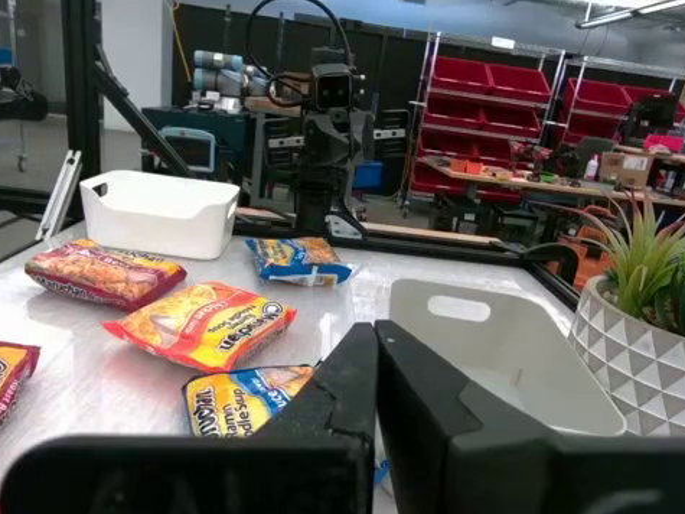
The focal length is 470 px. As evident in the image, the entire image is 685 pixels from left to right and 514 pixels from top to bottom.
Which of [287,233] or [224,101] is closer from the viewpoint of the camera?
[287,233]

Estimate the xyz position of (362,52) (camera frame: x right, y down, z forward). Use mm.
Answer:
(176, -1827, 4195)

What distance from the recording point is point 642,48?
4498 mm

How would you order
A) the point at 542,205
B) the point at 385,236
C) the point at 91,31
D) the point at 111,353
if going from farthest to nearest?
the point at 542,205 → the point at 385,236 → the point at 91,31 → the point at 111,353

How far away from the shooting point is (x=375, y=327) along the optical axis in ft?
0.334

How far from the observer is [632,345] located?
0.990 feet

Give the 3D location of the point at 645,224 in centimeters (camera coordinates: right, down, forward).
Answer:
(19.8, -2.1, 31.2)

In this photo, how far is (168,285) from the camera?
50.8 cm

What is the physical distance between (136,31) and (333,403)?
5.187 meters

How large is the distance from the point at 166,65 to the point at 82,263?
183.20 inches

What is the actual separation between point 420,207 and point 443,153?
0.483 m

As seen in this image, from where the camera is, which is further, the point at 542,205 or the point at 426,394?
the point at 542,205

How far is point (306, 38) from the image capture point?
166.65 inches

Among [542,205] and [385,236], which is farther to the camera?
[542,205]

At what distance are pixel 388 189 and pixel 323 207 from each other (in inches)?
139.54

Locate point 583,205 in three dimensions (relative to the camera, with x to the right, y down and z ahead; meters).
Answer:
(1.542, -0.328, 3.046)

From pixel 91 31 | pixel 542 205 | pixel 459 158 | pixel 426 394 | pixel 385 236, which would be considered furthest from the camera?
pixel 459 158

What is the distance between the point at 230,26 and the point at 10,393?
14.182 ft

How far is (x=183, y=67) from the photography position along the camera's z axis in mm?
4217

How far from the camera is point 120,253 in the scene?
0.510m

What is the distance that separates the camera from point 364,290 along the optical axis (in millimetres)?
603

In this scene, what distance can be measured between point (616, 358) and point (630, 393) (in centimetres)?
2.3

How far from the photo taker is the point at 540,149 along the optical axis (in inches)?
127.57
